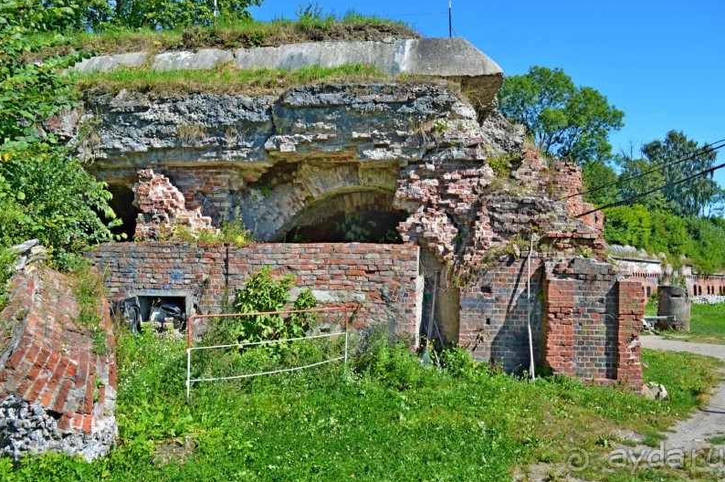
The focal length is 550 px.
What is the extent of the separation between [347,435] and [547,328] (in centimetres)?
369

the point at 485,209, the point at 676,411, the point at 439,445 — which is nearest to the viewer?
the point at 439,445

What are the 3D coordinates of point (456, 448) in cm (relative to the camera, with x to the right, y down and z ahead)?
(89, 198, 520)

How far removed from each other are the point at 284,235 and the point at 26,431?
6633 millimetres

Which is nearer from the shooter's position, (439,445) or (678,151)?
(439,445)

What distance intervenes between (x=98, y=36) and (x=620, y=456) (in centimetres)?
1278

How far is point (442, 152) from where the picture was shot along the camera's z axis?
8.85m

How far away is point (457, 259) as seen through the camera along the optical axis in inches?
336

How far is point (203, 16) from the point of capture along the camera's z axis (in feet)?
71.5

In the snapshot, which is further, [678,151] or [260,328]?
[678,151]

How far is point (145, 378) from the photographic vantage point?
603 cm

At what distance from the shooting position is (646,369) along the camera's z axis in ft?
30.4

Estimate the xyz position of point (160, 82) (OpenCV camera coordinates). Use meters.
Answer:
(-3.62, -2.84, 9.78)

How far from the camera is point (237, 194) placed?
32.8 feet

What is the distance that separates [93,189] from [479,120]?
6913 mm

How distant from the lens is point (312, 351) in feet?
23.7

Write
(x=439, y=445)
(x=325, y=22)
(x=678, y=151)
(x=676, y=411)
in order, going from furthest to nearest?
1. (x=678, y=151)
2. (x=325, y=22)
3. (x=676, y=411)
4. (x=439, y=445)

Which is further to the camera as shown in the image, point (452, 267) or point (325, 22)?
point (325, 22)

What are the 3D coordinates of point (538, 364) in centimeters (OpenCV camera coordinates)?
(253, 178, 784)

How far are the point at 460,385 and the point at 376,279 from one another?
1.85 meters

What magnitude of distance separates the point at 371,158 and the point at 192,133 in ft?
10.3

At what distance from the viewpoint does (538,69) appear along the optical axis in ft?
107

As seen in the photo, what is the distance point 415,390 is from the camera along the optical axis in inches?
268
